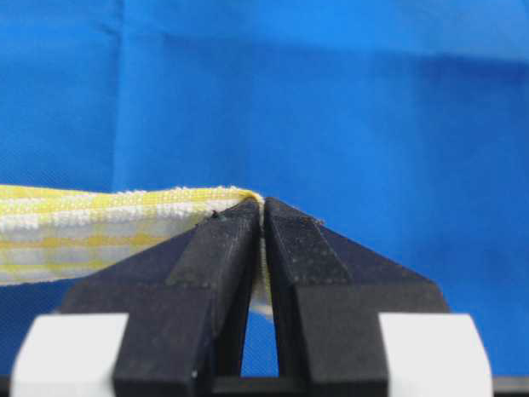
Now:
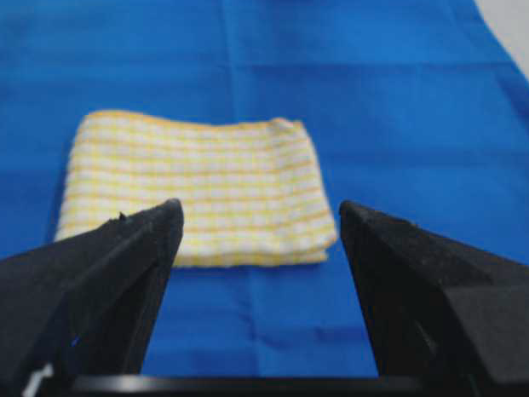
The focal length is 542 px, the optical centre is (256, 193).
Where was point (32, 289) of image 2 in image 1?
on the gripper
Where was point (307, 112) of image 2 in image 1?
[238, 151]
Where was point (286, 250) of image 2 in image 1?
out of view
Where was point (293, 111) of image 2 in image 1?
[213, 146]
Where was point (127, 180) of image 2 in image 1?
out of view
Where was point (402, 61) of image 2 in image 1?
[407, 46]
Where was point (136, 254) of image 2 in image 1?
on the gripper
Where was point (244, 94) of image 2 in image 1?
[131, 103]
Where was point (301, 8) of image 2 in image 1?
out of view
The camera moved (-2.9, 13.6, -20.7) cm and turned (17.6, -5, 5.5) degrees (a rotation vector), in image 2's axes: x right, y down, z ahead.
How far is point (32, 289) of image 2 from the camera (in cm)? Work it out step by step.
In image 1: it moves with the camera, so can't triangulate
Estimated depth ≈ 9.1 cm
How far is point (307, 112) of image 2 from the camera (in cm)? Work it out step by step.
In image 1: (238, 151)
Lens distortion: small
Without the rotation = (238, 151) rotated by (-17.6, 5, -5.5) degrees = (290, 319)
Shift in y = 319 - 112 = 207 px
Pixels from centre = 319 - 193 = 126 px
Depth = (focal length · move down - pixels from centre · move ahead) / shift = (542 · 13.6 - 126 · (-20.7)) / 207 = (7371.2 - (-2608.2)) / 207 = 9979.4 / 207 = 48.2 cm
